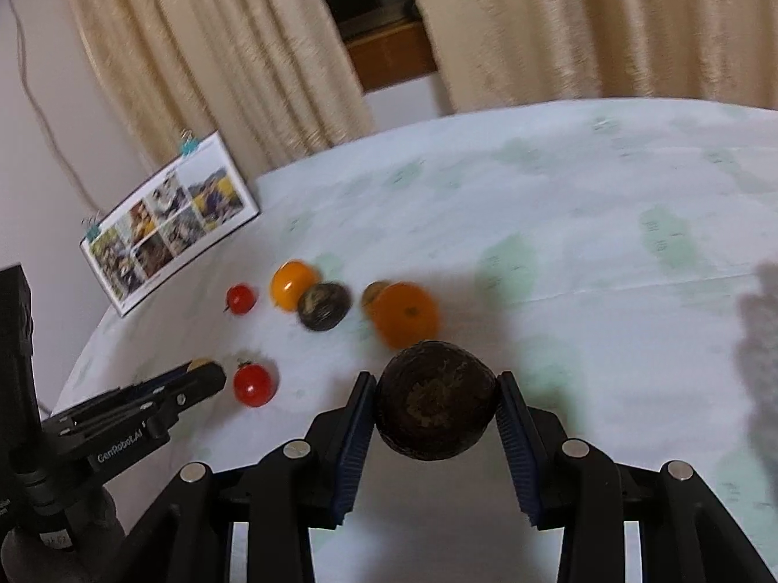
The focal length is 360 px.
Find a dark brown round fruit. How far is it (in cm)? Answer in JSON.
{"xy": [438, 395], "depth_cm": 10.7}
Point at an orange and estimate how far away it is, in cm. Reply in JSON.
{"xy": [402, 311], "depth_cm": 19.5}
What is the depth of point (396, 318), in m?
0.20
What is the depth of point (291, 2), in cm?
43.7
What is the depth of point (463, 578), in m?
0.11
